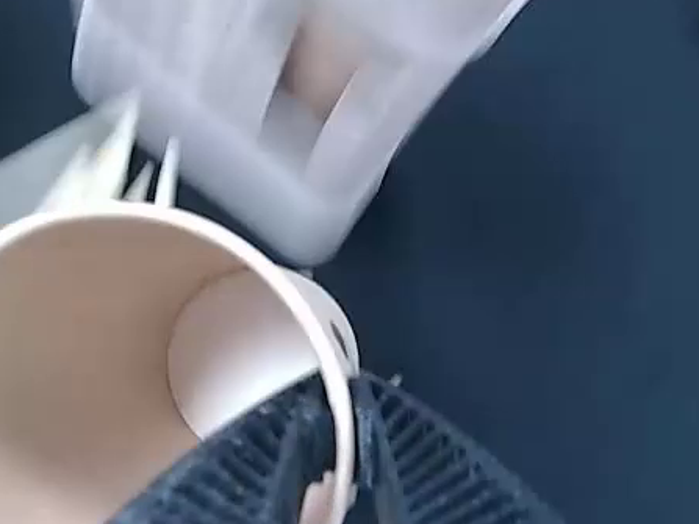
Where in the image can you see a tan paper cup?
(102, 394)

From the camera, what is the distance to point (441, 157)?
335 mm

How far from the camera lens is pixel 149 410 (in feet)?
0.651

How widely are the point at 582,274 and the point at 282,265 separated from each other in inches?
5.76

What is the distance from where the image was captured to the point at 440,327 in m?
0.316

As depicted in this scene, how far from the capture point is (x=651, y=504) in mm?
322

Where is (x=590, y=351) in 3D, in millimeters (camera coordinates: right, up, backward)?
(115, -43, -332)

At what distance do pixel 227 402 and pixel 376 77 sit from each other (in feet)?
0.350

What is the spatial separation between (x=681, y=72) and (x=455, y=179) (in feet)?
0.505

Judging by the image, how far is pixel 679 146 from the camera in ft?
1.225

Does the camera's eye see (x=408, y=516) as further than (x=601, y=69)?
No

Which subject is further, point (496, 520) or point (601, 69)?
point (601, 69)

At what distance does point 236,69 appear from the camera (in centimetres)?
25.3

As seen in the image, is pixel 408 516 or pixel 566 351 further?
pixel 566 351

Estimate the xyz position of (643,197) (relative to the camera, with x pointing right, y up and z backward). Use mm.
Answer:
(151, 33, -360)

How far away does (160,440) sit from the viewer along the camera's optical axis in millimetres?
197

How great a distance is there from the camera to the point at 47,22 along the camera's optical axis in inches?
11.89

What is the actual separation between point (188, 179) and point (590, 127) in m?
0.201
